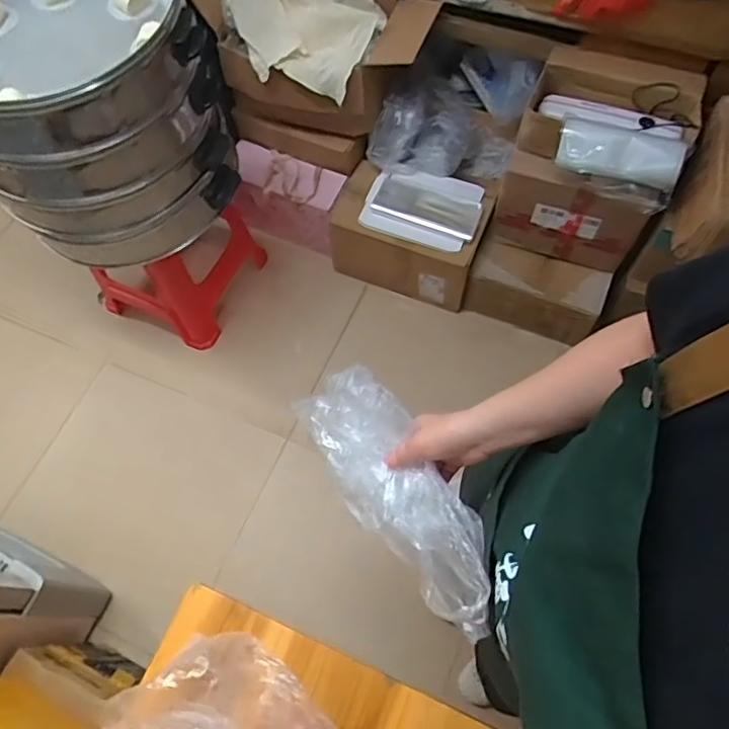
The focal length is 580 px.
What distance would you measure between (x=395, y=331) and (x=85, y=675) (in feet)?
3.754

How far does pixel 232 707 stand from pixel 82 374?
1355 millimetres

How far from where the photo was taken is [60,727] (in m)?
1.011

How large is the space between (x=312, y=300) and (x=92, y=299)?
0.701 meters

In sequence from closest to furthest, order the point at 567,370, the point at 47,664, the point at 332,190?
the point at 567,370 < the point at 47,664 < the point at 332,190

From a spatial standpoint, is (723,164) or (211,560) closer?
(723,164)

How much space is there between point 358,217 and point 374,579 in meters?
0.935

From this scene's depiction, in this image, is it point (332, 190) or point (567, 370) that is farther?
point (332, 190)

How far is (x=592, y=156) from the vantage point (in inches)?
46.50

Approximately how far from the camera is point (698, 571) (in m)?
0.279

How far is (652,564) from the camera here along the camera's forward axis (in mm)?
286

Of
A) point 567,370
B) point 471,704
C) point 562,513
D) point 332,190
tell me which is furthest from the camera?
point 332,190

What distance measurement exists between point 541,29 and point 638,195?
1.451ft

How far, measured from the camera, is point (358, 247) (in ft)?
5.331

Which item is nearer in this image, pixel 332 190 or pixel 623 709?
pixel 623 709

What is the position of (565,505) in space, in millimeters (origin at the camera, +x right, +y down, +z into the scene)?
(124, 87, 355)

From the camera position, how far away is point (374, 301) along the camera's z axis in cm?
179.8

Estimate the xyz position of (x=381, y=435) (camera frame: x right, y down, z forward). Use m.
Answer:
(0.019, 0.081, 0.655)

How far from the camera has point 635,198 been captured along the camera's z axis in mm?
1231

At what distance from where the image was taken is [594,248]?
4.725ft

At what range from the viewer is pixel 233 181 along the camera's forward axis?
131.5 cm

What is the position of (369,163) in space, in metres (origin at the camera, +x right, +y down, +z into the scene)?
(0.013, -0.569, 1.633)

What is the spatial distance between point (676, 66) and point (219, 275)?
4.162 ft
